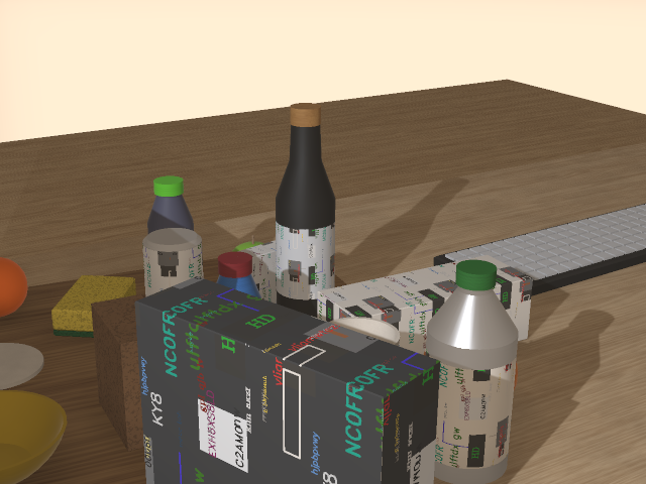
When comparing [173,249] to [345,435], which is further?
[173,249]

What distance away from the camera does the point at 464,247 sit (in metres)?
1.244

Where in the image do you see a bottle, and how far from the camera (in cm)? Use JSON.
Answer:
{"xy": [473, 377], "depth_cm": 72.5}

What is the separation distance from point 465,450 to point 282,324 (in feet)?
0.640

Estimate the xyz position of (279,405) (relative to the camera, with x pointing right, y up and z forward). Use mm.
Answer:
(-28, -104, 621)

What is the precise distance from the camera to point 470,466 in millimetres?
752

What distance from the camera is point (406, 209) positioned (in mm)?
1385

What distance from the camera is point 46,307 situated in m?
1.061

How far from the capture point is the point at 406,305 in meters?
0.909

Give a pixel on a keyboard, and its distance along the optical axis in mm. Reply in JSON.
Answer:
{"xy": [569, 249], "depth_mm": 1192}

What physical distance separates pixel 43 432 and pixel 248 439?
22.9cm

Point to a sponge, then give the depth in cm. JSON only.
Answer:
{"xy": [79, 301], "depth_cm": 100.3}

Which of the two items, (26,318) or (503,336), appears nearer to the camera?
(503,336)

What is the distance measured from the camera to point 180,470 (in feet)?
2.323

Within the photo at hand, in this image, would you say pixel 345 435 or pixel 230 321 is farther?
pixel 230 321

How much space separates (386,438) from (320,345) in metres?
0.080

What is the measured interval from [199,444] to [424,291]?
1.069 feet

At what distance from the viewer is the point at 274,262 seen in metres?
1.036

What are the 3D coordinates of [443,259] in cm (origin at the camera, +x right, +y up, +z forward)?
(14.3, -2.1, 116.6)

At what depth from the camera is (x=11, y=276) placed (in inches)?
39.89
